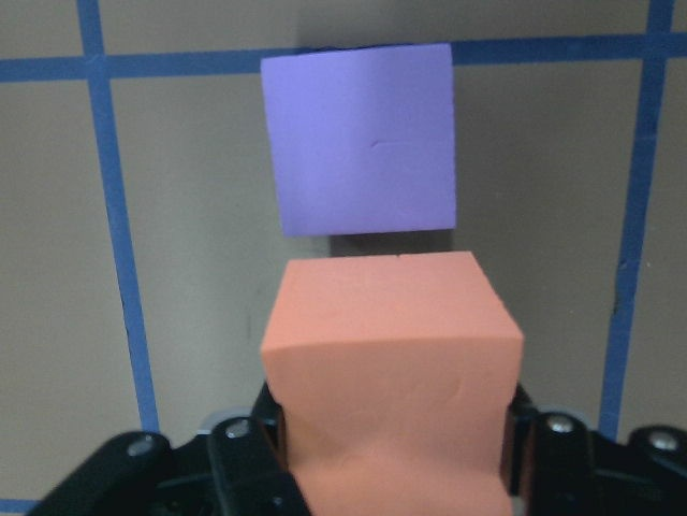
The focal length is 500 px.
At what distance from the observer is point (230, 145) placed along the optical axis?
0.740ft

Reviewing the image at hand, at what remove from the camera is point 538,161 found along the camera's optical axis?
22.0 cm

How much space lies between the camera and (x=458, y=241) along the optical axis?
0.762ft

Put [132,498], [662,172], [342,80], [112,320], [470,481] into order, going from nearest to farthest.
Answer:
[132,498]
[470,481]
[342,80]
[662,172]
[112,320]

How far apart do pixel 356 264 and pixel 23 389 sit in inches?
8.57

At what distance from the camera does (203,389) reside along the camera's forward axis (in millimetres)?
261

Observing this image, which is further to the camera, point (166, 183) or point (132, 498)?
point (166, 183)

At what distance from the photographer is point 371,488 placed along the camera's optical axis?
0.13 metres

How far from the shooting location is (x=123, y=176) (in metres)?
0.23

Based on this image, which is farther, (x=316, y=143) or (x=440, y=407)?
(x=316, y=143)

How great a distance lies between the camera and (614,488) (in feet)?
0.31

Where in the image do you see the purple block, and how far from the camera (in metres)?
(365,141), 0.162 metres

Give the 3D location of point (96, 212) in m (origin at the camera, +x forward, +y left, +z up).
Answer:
(0.238, 0.122, 0.021)

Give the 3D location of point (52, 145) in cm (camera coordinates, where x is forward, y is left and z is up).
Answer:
(23.0, 13.8, 5.1)

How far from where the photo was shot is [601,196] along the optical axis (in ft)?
0.73

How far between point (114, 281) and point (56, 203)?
0.147ft

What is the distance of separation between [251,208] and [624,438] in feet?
0.72

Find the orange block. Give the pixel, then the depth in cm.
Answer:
[392, 354], 12.0 cm

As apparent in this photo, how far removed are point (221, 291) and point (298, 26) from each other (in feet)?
0.41
